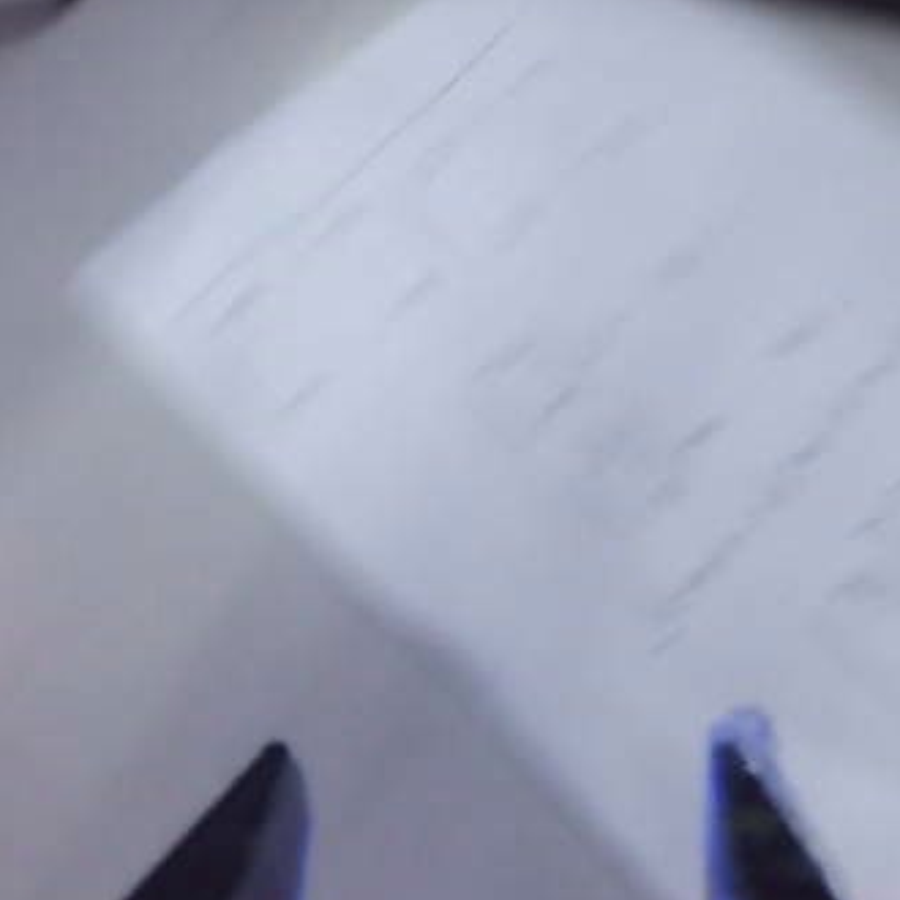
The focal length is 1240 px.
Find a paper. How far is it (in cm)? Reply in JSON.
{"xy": [677, 388], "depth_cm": 34.3}
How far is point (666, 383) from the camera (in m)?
0.34
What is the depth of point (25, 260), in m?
0.37
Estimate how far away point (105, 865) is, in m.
0.29
